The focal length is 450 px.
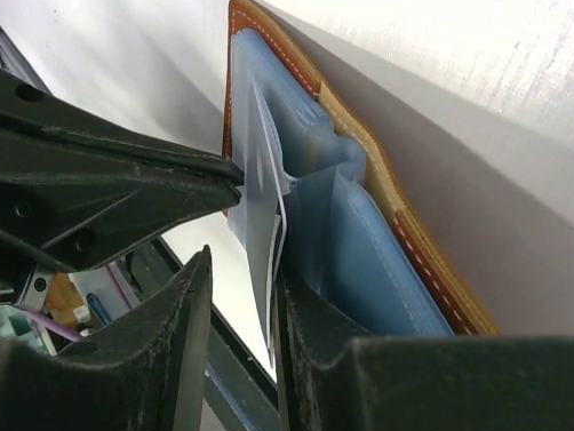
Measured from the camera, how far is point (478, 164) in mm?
104

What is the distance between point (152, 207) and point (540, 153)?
0.127 meters

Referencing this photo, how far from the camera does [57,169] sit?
14.3 centimetres

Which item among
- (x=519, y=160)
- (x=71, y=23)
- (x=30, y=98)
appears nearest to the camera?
(x=519, y=160)

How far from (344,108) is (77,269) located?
13.2cm

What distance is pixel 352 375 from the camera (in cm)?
3.7

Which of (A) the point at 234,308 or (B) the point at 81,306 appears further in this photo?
(B) the point at 81,306

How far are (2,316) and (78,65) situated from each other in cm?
227.1

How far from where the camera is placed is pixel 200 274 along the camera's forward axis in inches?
4.72

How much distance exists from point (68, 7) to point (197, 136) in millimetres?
162

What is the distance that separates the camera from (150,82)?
0.228 m

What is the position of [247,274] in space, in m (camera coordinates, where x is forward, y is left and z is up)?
(0.229, 0.020, -0.030)

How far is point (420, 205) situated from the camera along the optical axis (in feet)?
0.403

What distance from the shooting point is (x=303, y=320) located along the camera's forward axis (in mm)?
88

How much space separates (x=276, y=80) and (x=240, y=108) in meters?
0.027

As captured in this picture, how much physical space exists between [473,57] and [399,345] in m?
0.080

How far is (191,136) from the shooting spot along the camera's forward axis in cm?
21.5

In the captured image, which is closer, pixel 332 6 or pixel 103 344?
pixel 103 344

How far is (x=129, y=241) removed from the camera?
0.597 feet

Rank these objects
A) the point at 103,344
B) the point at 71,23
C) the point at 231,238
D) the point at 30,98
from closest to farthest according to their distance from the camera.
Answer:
the point at 103,344, the point at 30,98, the point at 231,238, the point at 71,23

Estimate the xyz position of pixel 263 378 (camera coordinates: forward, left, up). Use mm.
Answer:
(288, 15, -104)

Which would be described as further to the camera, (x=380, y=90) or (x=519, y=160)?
(x=380, y=90)

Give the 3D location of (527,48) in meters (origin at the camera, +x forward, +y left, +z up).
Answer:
(0.087, -0.046, 0.032)
